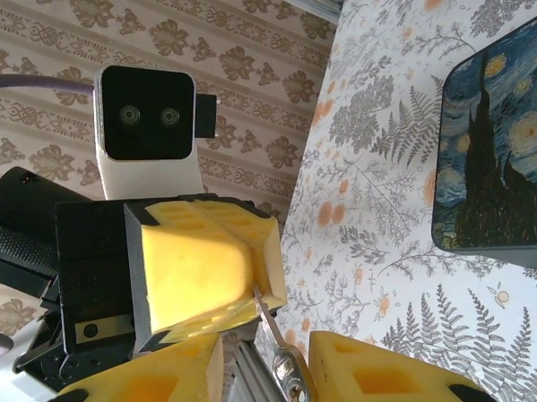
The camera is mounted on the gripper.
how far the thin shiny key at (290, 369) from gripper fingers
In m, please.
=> 0.014 m
